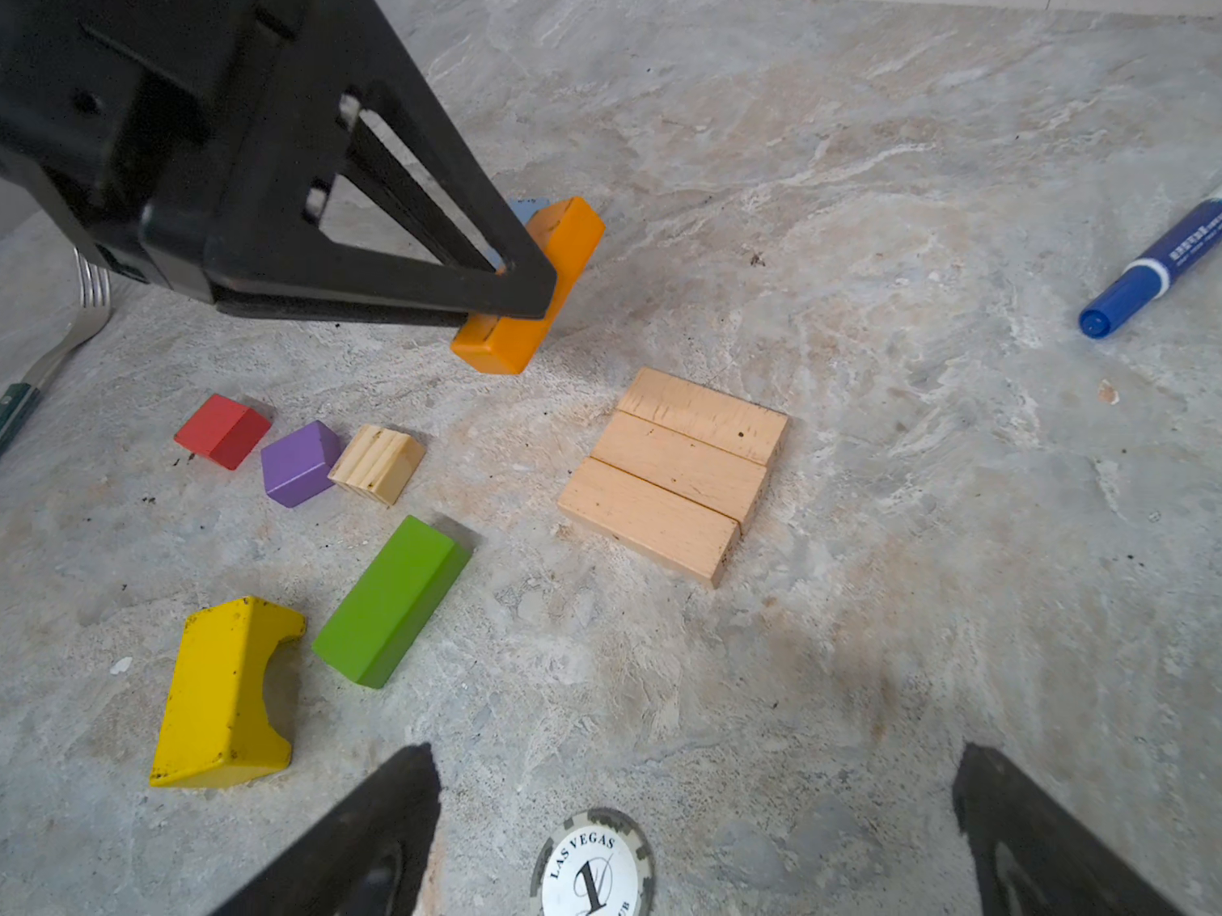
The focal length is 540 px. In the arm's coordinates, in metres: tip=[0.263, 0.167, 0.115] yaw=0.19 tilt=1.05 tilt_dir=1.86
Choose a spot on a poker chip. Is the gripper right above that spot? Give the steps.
Poker chip: at (590, 864)
Going straight down, the gripper lands at: (733, 810)
Error right in the image ≈ -0.047 m
Error up in the image ≈ -0.014 m
Image right, in the arm's axes = (cos(yaw), sin(yaw)) = (cos(0.19), sin(0.19)) = (0.982, 0.189)
Image up, in the arm's axes = (-sin(yaw), cos(yaw)) = (-0.189, 0.982)
Move = error right * image right + error up * image up = -0.047 * (0.982, 0.189) + (-0.014) * (-0.189, 0.982) = (-0.044, -0.023) m
New position = tip + move = (0.263, 0.167) + (-0.044, -0.023) = (0.219, 0.144) m
Length of the move = sqrt((-0.044)^2 + (-0.023)^2) = 0.050 m
Lined up (within 0.02 m)? 0.050 >= 0.02, so no
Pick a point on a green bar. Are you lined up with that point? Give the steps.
Green bar: at (389, 602)
Going straight down, the gripper lands at: (733, 810)
Error right in the image ≈ -0.134 m
Error up in the image ≈ 0.069 m
Image right, in the arm's axes = (cos(yaw), sin(yaw)) = (cos(0.19), sin(0.19)) = (0.982, 0.189)
Image up, in the arm's axes = (-sin(yaw), cos(yaw)) = (-0.189, 0.982)
Move = error right * image right + error up * image up = -0.134 * (0.982, 0.189) + 0.069 * (-0.189, 0.982) = (-0.145, 0.042) m
New position = tip + move = (0.263, 0.167) + (-0.145, 0.042) = (0.118, 0.209) m
Length of the move = sqrt((-0.145)^2 + 0.042^2) = 0.151 m
Lined up (within 0.02 m)? 0.151 >= 0.02, so no
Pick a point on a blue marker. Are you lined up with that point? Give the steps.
Blue marker: at (1179, 248)
Going straight down, the gripper lands at: (733, 810)
Error right in the image ≈ 0.209 m
Error up in the image ≈ 0.197 m
Image right, in the arm's axes = (cos(yaw), sin(yaw)) = (cos(0.19), sin(0.19)) = (0.982, 0.189)
Image up, in the arm's axes = (-sin(yaw), cos(yaw)) = (-0.189, 0.982)
Move = error right * image right + error up * image up = 0.209 * (0.982, 0.189) + 0.197 * (-0.189, 0.982) = (0.168, 0.233) m
New position = tip + move = (0.263, 0.167) + (0.168, 0.233) = (0.431, 0.400) m
Length of the move = sqrt(0.168^2 + 0.233^2) = 0.287 m
Lined up (within 0.02 m)? 0.287 >= 0.02, so no
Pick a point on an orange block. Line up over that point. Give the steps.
Orange block: at (571, 251)
Going straight down, the gripper lands at: (733, 810)
Error right in the image ≈ -0.039 m
Error up in the image ≈ 0.144 m
Image right, in the arm's axes = (cos(yaw), sin(yaw)) = (cos(0.19), sin(0.19)) = (0.982, 0.189)
Image up, in the arm's axes = (-sin(yaw), cos(yaw)) = (-0.189, 0.982)
Move = error right * image right + error up * image up = -0.039 * (0.982, 0.189) + 0.144 * (-0.189, 0.982) = (-0.066, 0.134) m
New position = tip + move = (0.263, 0.167) + (-0.066, 0.134) = (0.197, 0.301) m
Length of the move = sqrt((-0.066)^2 + 0.134^2) = 0.149 m
Lined up already (within 0.02 m)? 0.149 >= 0.02, so no
